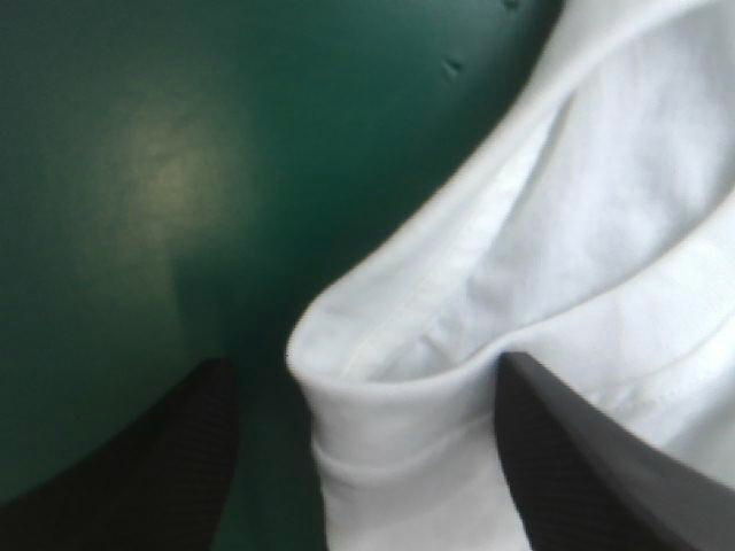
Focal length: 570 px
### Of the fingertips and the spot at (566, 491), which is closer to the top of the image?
The fingertips.

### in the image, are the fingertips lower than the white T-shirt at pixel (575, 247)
Yes.

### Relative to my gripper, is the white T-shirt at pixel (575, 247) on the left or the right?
Right.

